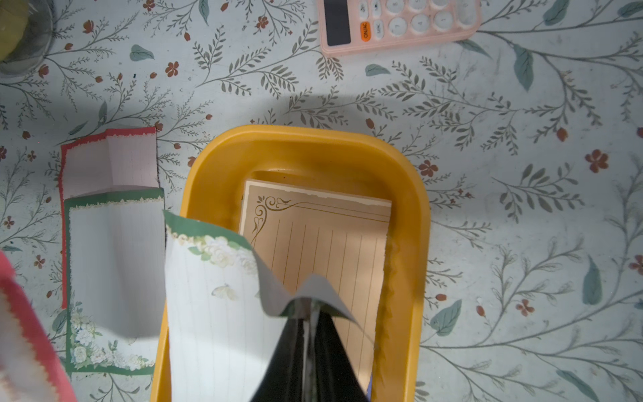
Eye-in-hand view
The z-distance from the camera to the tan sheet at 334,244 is 0.194 m.
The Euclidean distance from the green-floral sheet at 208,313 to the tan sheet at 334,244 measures 0.109 m.
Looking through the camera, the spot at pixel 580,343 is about 0.179 m away.
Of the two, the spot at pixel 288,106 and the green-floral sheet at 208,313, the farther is the spot at pixel 288,106.
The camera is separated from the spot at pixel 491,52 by 0.203 m.
